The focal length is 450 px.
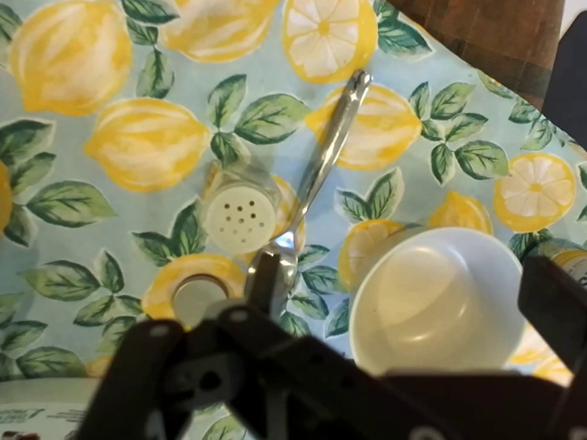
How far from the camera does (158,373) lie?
0.310 ft

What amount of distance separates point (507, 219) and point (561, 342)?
28.3cm

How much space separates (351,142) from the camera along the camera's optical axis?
354mm

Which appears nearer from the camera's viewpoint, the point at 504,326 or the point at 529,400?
the point at 529,400

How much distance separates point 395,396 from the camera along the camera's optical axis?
0.077 meters

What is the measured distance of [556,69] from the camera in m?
1.134

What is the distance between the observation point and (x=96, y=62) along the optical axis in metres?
0.317

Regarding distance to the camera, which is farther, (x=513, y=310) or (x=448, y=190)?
(x=448, y=190)

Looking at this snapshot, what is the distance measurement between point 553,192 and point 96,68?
0.383m

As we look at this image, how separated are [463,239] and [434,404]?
270 mm

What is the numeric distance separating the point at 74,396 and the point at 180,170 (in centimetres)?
18.0

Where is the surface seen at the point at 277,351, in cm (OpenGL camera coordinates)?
(-0.3, -2.8, -9.4)

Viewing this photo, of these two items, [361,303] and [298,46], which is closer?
[298,46]

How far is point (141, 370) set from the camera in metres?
0.096

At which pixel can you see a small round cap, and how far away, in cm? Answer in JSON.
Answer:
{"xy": [195, 297], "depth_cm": 36.0}

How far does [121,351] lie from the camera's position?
103mm

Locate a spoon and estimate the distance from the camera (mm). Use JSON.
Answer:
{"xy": [331, 150], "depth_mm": 350}

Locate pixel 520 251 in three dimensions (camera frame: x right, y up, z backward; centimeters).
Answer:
(20.6, -2.9, -39.7)

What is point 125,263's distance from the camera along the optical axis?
35.2 centimetres

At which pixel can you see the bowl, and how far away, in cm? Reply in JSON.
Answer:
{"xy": [440, 299], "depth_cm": 38.6}
